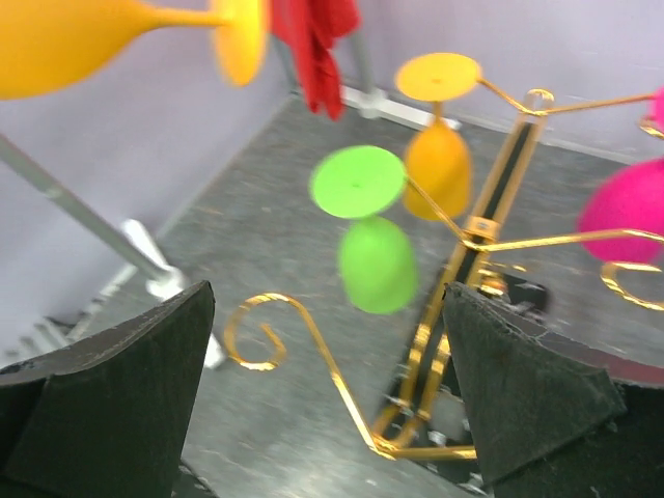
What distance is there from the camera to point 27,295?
68.3 centimetres

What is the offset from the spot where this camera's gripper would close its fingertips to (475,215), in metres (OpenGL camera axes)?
(0.108, 0.043, -0.149)

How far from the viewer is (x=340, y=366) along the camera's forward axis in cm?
54.4

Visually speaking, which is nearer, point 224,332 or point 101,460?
point 101,460

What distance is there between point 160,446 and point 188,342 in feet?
0.10

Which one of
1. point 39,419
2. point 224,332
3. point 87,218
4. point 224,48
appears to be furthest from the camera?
point 224,332

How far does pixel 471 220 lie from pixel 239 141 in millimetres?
732

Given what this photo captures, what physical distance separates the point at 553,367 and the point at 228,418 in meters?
0.54

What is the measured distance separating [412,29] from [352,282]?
1.604 ft

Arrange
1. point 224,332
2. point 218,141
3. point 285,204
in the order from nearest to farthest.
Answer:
point 224,332
point 285,204
point 218,141

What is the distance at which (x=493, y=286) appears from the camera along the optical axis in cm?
53.0

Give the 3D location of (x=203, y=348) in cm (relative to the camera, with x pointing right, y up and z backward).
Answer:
(-4.3, -3.3, -13.7)

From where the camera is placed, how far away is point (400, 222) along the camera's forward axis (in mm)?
648

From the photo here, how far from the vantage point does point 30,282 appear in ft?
2.23

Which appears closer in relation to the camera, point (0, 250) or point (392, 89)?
point (0, 250)

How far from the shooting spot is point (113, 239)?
0.56m

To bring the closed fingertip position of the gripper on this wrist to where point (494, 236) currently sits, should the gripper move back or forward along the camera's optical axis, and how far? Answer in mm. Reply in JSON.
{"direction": "forward", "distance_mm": 127}

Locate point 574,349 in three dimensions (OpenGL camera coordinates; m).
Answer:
(0.053, -0.021, -0.087)

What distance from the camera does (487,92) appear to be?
0.67 metres

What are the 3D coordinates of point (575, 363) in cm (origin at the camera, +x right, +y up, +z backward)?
(4.7, -2.2, -7.7)

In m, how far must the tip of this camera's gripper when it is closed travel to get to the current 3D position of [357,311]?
0.44

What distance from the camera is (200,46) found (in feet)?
2.46

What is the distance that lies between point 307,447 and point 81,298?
540mm

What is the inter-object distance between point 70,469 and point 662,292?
2.049 ft

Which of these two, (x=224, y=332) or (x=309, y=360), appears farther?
(x=224, y=332)

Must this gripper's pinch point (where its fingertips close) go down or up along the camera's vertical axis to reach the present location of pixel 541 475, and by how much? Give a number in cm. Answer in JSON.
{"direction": "down", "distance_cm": 3.0}

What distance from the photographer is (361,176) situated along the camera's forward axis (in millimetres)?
325
